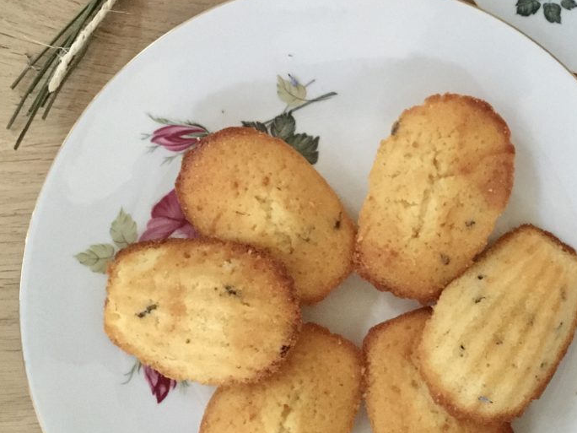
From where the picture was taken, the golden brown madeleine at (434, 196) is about 33.6 cm away.
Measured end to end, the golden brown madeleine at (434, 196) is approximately 7.8 cm.
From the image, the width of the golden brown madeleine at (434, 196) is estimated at 5.0 cm.
